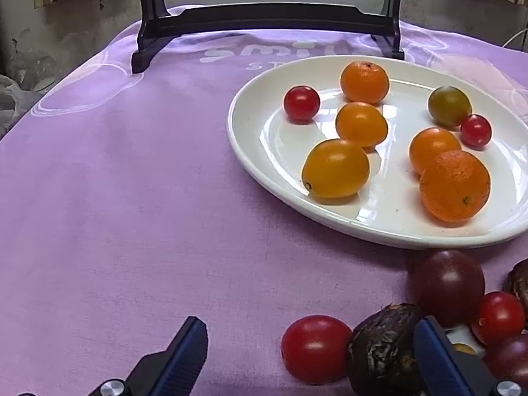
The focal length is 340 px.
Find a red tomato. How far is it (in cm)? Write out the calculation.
Location: (313, 341)
Edge pixels: (281, 343), (346, 354)
Size in the image = sqrt((346 - 281)**2 + (354 - 343)**2) = 66 px
True size ~ 2.8 cm
Depth = focal length * true size / size in the image = 340 * 2.8 / 66 = 14.4 cm
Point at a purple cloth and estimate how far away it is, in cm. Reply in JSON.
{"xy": [116, 218], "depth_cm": 19.5}
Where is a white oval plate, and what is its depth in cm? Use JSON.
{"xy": [385, 214], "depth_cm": 20.4}
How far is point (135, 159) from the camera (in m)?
0.233
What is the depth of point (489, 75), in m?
0.383
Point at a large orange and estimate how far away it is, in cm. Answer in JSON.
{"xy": [455, 184], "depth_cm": 17.7}
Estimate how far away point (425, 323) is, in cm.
10.9
